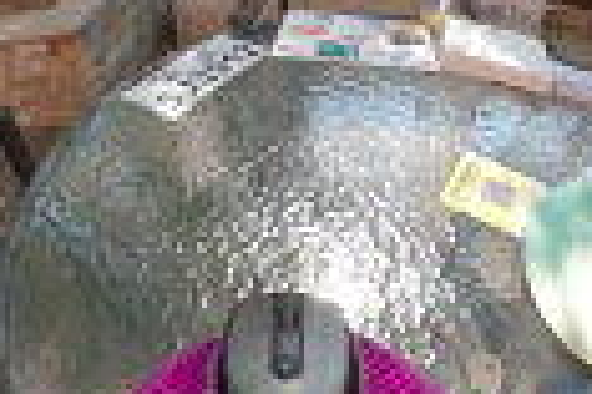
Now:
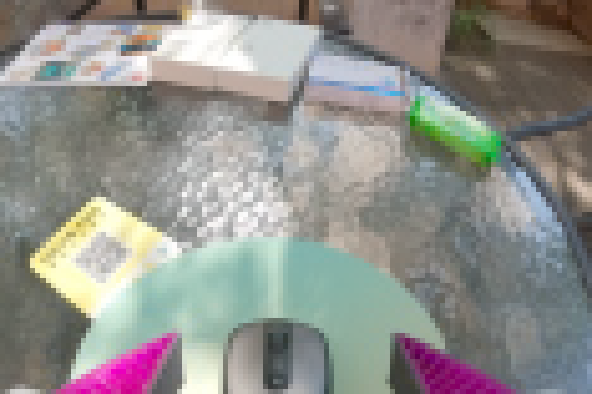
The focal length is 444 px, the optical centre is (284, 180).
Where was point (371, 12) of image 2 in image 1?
hidden
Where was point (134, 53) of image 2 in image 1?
[405, 44]
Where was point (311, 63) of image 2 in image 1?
[549, 65]
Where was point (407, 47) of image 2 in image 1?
hidden
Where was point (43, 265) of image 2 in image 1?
[454, 200]
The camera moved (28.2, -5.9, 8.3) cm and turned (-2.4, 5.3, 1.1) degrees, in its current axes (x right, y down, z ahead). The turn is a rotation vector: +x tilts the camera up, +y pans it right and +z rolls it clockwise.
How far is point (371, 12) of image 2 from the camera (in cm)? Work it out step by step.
In image 1: hidden, so can't triangulate
Depth ≈ 157.1 cm
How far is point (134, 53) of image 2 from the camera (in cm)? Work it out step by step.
In image 1: (405, 44)
Lens distortion: too large to triangulate
Depth ≈ 48.4 cm
